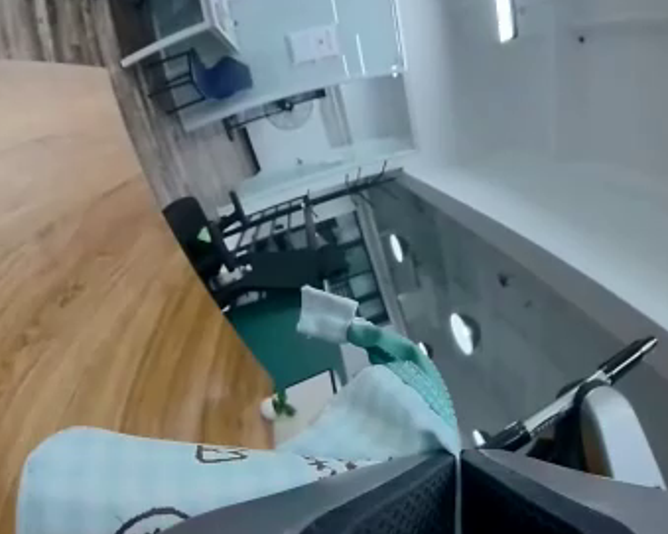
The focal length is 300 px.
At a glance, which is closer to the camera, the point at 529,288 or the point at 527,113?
the point at 527,113

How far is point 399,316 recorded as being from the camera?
23.210 ft

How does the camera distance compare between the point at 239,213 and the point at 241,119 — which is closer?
the point at 239,213

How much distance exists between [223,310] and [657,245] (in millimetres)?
2595

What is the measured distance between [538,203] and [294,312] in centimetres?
197.2

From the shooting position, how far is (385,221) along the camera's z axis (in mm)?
6976

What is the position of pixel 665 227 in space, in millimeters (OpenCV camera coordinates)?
(2130, -368, 1191)

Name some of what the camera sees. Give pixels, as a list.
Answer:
- pouch cloth [188, 481]

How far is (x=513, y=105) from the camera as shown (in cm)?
311.1

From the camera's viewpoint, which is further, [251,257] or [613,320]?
[251,257]

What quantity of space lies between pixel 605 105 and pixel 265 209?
143.59 inches

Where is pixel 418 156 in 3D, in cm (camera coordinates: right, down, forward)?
(100.2, -143.9, 367.6)

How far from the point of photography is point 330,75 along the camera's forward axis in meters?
3.186

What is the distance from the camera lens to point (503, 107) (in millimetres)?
3251

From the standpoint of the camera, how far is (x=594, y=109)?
6.877 feet

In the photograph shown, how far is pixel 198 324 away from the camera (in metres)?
0.798

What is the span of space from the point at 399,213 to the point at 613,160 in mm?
4814

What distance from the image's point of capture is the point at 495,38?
2.929 m
